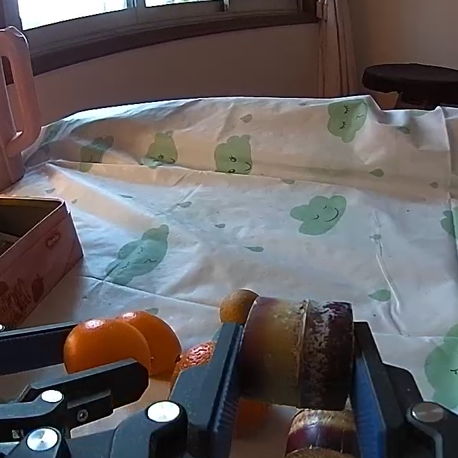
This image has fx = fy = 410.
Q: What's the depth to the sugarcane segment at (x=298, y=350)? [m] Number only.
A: 0.103
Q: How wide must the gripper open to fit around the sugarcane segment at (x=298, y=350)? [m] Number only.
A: 0.030
